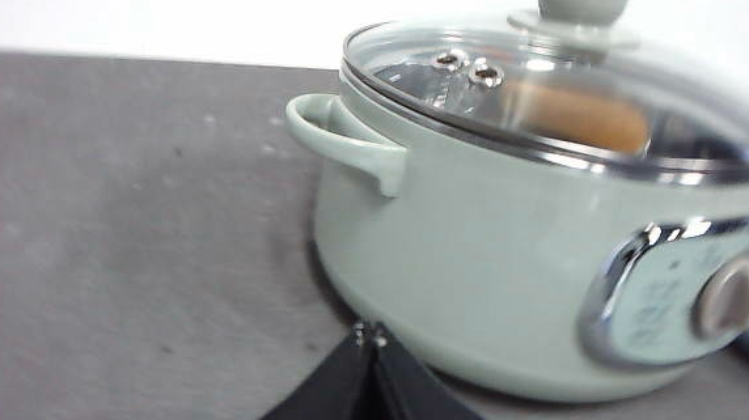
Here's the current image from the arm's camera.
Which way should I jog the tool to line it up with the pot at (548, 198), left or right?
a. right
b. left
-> a.
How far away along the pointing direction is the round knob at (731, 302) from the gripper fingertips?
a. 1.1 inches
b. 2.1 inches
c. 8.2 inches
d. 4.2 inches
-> d.
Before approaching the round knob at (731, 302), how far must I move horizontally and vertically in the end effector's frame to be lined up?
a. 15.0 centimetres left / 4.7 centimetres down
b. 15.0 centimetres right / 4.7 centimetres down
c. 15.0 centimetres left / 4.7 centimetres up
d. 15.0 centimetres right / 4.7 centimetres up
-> b.
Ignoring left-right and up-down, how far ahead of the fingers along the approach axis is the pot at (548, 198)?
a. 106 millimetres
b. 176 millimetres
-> a.
